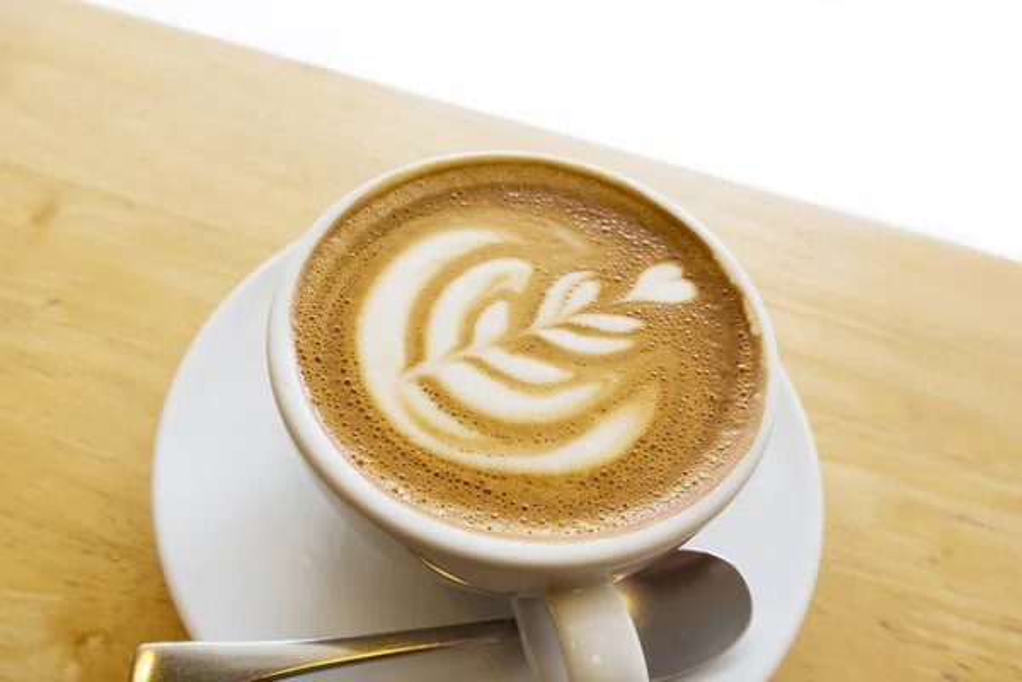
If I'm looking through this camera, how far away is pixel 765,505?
about 286 mm
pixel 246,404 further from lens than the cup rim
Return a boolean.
true
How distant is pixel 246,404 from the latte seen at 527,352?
about 62 mm
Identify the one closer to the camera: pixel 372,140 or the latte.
the latte
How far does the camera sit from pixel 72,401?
about 293 mm
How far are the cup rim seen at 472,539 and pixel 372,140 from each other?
about 145 mm
